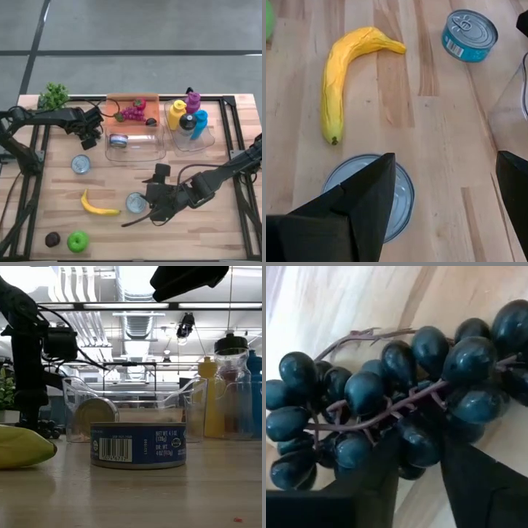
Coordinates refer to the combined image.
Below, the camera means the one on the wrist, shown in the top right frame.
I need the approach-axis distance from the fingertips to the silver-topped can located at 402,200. 0.099 metres.
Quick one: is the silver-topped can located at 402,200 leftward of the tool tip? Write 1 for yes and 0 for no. 1
